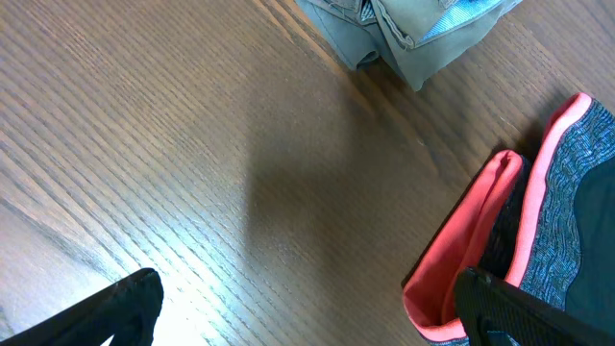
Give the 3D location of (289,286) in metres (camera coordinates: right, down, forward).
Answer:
(-0.013, 0.072, 0.198)

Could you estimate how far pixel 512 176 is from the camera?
8.42 inches

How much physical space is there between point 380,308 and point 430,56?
0.161 metres

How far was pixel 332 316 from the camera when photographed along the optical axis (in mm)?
200

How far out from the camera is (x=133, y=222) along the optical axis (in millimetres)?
187

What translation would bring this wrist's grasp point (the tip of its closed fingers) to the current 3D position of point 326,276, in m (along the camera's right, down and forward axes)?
(0.011, 0.033, 0.106)

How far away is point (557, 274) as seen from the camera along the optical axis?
21.9cm

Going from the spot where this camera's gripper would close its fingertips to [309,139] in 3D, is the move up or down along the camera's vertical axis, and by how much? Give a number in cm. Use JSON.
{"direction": "up", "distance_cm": 5.6}

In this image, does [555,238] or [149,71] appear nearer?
[149,71]

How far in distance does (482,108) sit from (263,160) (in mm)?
166

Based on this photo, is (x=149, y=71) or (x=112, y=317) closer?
(x=112, y=317)

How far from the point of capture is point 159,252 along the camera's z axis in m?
0.188

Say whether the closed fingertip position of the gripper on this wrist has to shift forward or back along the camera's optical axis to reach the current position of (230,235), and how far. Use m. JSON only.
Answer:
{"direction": "forward", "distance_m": 0.100}

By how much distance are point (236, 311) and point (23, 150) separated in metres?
0.159

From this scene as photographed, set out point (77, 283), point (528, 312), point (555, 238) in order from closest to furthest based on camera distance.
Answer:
point (528, 312), point (77, 283), point (555, 238)

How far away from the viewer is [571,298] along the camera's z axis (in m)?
0.221

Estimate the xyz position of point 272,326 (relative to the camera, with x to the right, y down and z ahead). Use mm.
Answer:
(-24, 95, 194)

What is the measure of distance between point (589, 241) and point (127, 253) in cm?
31.7

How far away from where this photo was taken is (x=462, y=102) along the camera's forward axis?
22.9 cm

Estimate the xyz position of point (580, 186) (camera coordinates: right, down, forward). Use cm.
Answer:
(19.8, 1.0, 22.6)

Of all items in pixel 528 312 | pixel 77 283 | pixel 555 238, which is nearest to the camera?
pixel 528 312

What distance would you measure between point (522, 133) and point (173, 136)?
0.249 meters

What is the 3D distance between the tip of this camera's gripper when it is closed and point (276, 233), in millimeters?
107

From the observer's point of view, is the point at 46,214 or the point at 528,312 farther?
the point at 46,214

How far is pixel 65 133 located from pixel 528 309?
9.26 inches

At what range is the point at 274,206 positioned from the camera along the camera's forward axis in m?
0.201

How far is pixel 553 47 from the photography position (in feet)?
0.808
